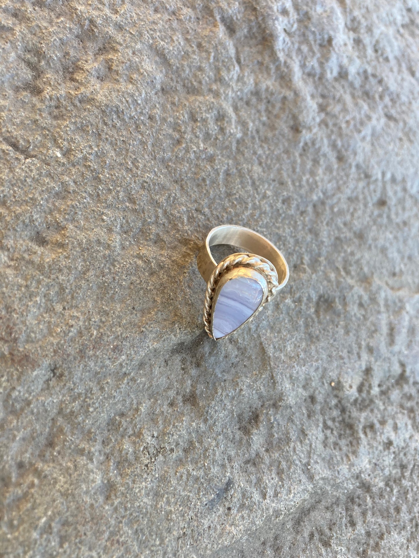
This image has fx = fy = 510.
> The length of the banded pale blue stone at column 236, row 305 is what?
roughly 1.6 centimetres
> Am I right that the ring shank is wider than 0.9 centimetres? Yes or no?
yes
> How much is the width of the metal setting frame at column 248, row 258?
roughly 1.9 centimetres
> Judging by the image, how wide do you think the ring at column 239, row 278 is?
roughly 2.0 centimetres
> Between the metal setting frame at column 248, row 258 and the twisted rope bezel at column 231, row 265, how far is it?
roughly 0.4 centimetres
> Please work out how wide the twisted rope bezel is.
roughly 1.8 centimetres
